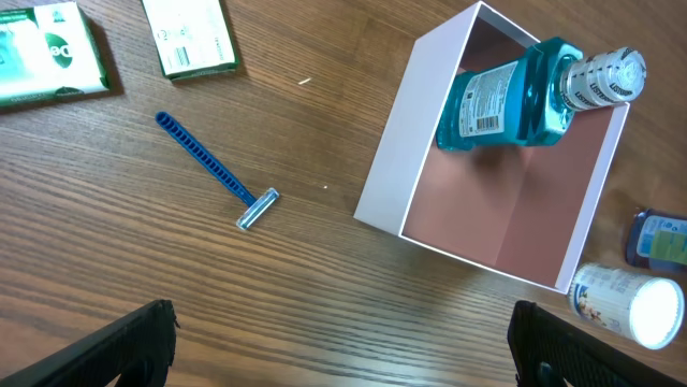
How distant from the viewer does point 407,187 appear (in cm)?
26.6

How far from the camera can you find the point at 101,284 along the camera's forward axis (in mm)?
275

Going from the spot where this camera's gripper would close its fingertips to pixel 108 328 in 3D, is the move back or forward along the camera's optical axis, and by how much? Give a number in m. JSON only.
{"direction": "back", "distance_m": 0.020}

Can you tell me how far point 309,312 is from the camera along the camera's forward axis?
0.33 metres

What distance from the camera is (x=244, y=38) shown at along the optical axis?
0.971 feet

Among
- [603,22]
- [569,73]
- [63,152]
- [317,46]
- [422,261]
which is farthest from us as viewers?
[603,22]

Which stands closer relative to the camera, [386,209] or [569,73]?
[569,73]

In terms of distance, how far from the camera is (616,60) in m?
0.20

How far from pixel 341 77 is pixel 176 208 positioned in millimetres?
186

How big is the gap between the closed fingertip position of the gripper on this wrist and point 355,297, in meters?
0.26

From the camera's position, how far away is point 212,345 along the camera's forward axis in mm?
307

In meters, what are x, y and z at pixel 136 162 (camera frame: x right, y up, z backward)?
(-0.166, 0.025, -0.277)

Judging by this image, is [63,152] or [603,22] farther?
[603,22]

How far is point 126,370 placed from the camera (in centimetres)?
7.5

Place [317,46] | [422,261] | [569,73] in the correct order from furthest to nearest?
[422,261], [317,46], [569,73]

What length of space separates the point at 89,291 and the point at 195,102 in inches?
6.79

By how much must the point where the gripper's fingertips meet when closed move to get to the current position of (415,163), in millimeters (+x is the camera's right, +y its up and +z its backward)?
(56, 57, -171)

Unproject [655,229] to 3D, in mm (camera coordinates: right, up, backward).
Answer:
(412, -46, -456)

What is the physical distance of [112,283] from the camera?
0.910 feet

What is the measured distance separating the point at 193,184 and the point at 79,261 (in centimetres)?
10.3

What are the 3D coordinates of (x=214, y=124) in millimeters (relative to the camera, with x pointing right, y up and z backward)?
(-110, 59, -293)

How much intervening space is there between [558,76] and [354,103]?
167mm

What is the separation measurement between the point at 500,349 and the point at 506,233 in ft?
0.46

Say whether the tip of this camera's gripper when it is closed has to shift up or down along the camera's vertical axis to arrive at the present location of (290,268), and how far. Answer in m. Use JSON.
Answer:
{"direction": "down", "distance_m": 0.034}

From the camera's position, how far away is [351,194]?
0.34 meters

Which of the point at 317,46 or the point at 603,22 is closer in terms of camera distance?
the point at 317,46

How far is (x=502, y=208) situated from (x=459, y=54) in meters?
0.21
